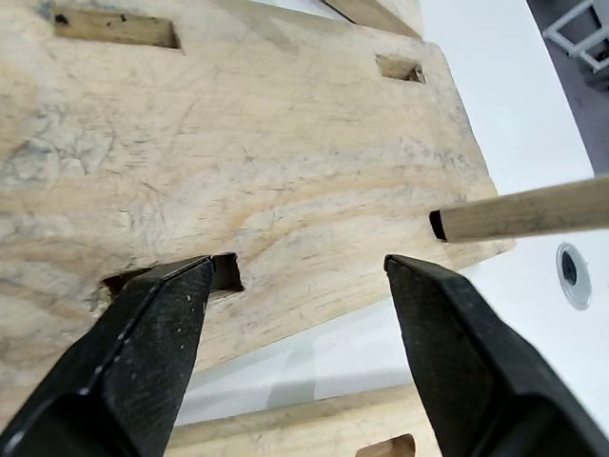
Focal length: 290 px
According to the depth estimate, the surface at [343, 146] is 13.5 cm from the camera.
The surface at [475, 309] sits 6.2 cm from the camera.
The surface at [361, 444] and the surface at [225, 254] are 9.5 cm apart.
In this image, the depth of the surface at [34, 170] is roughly 8.4 cm.
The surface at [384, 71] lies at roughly 16.9 cm from the camera.
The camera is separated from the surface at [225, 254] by 10.3 cm.
